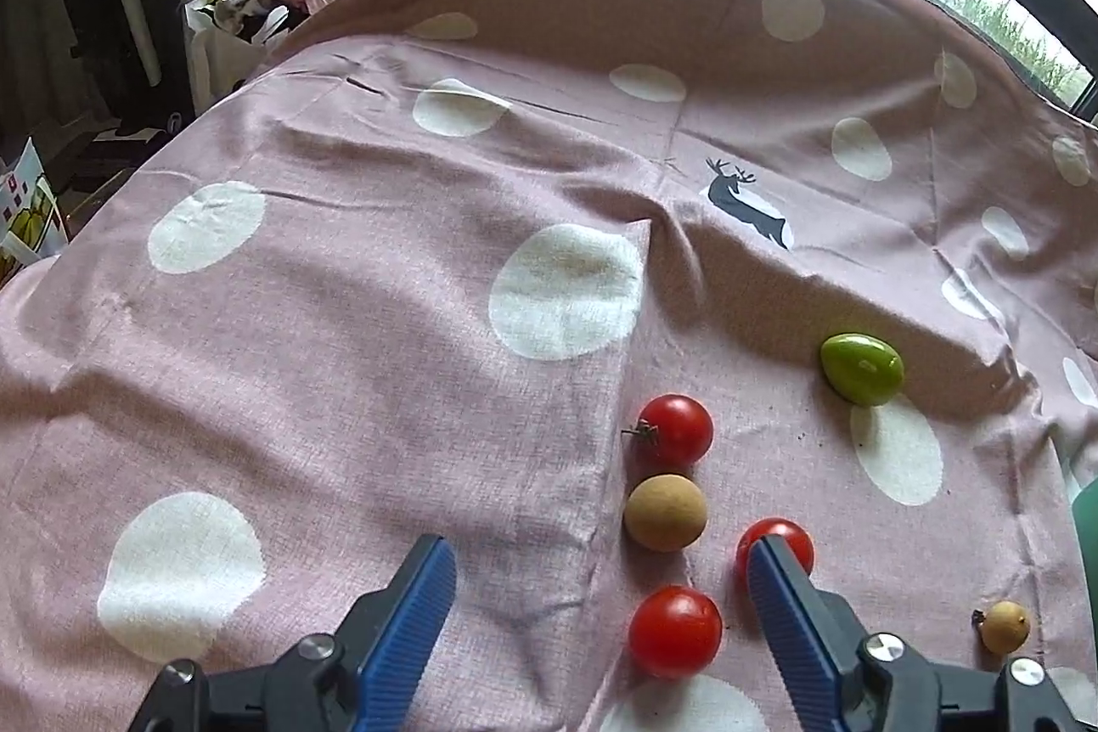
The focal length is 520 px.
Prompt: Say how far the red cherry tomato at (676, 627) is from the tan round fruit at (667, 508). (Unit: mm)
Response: Roughly 41 millimetres.

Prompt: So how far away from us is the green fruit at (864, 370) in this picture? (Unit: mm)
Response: It's 233 millimetres away.

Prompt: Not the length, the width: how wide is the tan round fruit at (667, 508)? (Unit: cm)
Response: About 2.8 centimetres across.

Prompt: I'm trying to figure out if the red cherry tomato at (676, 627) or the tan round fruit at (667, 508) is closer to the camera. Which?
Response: the red cherry tomato

